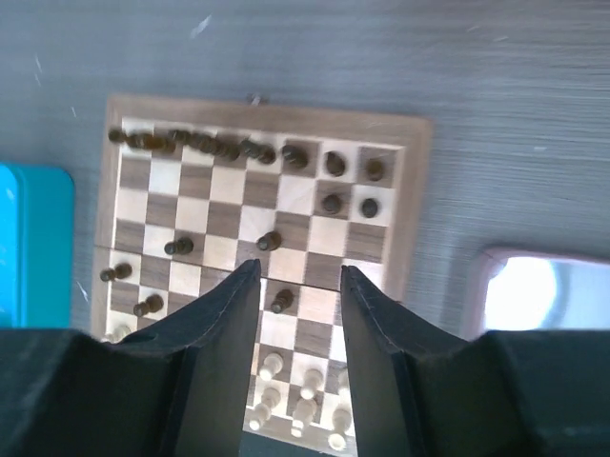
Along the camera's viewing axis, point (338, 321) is 30 centimeters out.
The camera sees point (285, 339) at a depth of 32 centimeters.
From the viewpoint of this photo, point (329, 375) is 31 centimeters away.
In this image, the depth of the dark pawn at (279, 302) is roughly 30 centimeters.
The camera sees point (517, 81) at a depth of 29 centimeters.
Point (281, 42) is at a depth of 32 centimeters.
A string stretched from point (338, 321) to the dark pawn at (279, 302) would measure 5 centimeters.
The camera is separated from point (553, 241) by 29 centimeters.
